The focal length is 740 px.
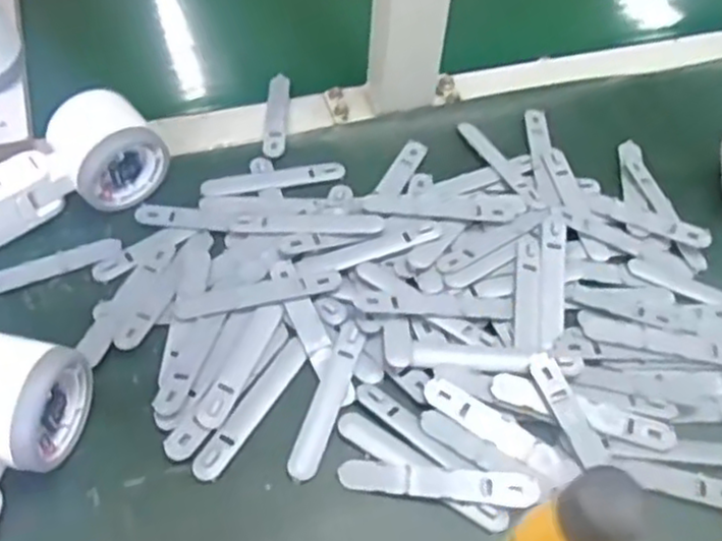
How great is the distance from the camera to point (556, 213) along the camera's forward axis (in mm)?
475

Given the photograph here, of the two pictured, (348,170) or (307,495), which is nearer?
(307,495)

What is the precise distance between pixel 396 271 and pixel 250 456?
0.137 meters

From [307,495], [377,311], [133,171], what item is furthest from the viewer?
[133,171]

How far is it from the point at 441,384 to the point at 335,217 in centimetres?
12.6

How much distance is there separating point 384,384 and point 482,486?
7.2 cm

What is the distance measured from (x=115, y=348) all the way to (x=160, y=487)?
0.084 metres

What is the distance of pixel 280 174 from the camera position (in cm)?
49.3

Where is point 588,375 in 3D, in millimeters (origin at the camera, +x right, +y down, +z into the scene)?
(122, 57, 403)

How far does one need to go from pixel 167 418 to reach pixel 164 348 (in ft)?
0.138

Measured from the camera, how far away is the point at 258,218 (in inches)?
17.89

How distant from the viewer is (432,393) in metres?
0.394

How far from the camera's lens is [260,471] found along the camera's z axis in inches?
14.56

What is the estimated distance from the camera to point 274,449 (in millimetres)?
378

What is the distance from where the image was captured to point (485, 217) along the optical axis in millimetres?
470

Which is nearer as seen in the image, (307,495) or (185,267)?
(307,495)

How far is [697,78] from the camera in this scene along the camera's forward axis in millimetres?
586

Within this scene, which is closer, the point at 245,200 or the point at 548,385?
the point at 548,385

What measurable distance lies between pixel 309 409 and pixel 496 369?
0.335ft

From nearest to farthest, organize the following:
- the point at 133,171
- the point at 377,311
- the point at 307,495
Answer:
the point at 307,495 < the point at 377,311 < the point at 133,171

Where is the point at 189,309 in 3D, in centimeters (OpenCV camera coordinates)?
(-9.7, 2.2, 41.8)

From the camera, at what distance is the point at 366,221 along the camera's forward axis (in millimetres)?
451

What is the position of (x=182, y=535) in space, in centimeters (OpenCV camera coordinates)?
(-8.3, 12.3, 34.5)
